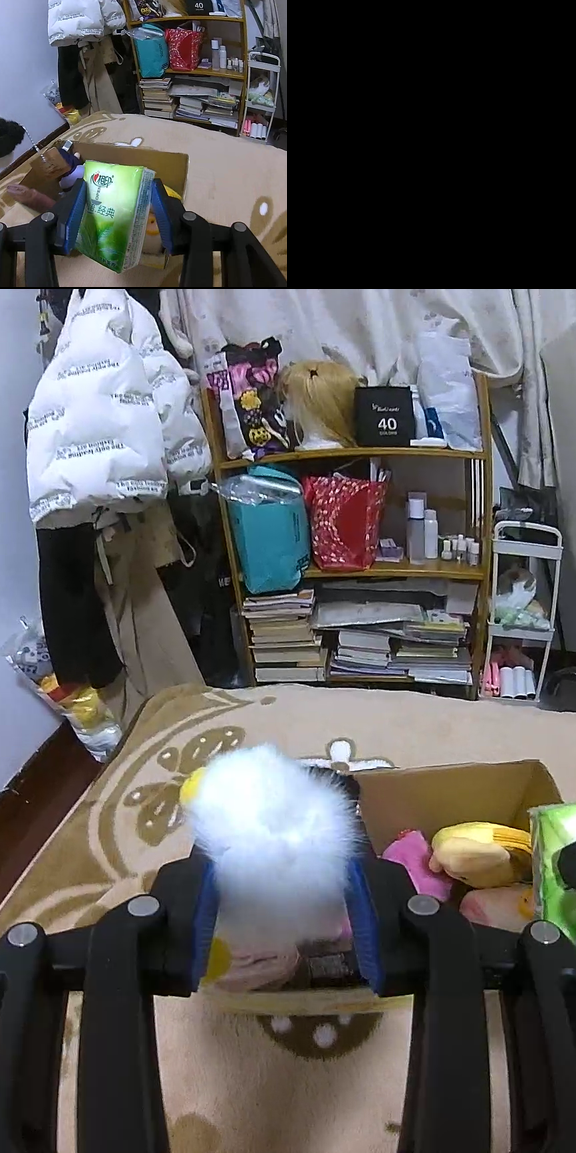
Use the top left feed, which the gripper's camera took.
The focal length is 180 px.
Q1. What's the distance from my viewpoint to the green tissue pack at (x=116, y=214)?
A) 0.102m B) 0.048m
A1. A

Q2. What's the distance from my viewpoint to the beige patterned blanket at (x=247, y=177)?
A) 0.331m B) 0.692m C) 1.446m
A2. A

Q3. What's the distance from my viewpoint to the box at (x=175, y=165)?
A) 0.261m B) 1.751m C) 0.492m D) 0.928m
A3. A

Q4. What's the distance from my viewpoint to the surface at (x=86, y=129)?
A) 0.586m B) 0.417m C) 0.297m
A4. A

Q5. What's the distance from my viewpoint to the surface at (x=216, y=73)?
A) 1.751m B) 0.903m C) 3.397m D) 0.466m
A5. B

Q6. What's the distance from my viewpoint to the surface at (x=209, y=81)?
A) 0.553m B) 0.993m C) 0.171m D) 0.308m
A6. B

